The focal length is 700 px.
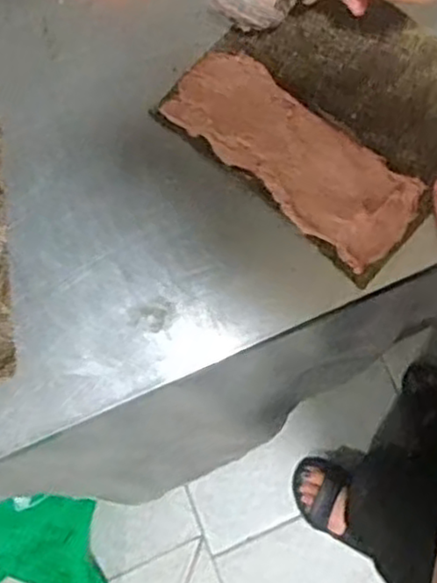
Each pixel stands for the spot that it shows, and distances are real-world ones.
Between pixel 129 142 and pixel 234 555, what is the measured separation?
90.9cm

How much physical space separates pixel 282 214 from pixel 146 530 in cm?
87.3

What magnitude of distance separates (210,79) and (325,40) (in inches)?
3.70

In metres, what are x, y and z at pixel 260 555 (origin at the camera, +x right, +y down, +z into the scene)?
(0.071, 0.421, 1.234)

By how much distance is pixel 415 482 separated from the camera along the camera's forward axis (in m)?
1.214

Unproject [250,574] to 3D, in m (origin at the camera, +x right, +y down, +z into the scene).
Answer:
(0.055, 0.448, 1.228)

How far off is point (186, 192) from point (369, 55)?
0.562ft

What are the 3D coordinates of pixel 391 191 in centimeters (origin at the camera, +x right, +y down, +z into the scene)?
(11.7, -6.8, 46.5)

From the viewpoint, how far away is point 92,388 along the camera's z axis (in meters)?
0.467

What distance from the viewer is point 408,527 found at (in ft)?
3.902

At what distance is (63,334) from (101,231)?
7.2 cm

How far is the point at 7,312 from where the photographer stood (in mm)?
477

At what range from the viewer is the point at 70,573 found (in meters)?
1.198

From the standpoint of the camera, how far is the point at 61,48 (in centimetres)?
52.6

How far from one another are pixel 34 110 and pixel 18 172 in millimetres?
52

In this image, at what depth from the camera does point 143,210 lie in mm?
490

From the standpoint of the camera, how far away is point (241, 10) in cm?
45.9

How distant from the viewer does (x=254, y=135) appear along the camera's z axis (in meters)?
0.483
